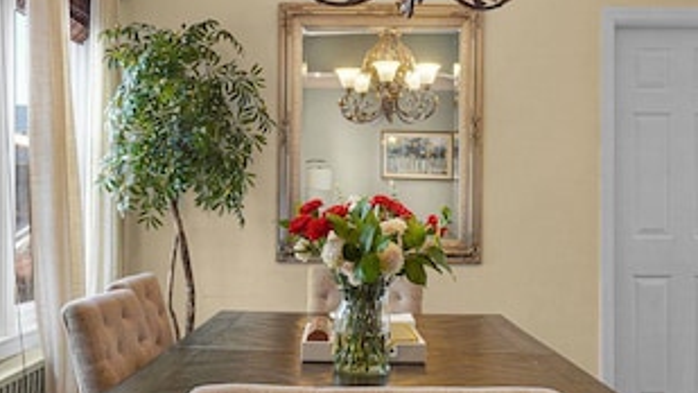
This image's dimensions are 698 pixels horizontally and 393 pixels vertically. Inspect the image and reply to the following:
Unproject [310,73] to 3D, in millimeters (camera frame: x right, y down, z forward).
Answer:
(-181, -587, 3895)

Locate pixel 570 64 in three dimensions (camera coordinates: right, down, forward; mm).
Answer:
(1066, -634, 3877)

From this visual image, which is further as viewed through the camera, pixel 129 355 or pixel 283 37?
pixel 283 37

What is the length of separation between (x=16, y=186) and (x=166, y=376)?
1.55 m

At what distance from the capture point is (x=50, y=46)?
2.92 m

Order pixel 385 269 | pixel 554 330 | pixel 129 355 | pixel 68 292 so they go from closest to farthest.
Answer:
pixel 385 269 < pixel 129 355 < pixel 68 292 < pixel 554 330

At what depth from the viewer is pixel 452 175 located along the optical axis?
3852mm

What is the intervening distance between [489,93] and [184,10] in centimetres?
151

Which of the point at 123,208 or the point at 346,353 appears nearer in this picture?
the point at 346,353

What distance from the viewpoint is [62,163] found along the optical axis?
9.67ft

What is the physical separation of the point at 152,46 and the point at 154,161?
1.59 feet

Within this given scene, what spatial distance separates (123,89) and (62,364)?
116 cm

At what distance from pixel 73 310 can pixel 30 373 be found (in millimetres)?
1094

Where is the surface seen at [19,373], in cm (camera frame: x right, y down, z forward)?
(-111, 60, 276)

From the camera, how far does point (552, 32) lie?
3881 millimetres

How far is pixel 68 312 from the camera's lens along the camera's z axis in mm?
1897

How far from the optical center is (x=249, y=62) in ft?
12.8

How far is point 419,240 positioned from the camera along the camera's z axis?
1.84 m

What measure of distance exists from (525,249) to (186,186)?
5.33ft

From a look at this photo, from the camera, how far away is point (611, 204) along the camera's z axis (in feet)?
12.6

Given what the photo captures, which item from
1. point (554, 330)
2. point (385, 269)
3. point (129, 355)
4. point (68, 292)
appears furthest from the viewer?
point (554, 330)

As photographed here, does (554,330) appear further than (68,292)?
Yes

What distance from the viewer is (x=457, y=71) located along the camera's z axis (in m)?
3.86
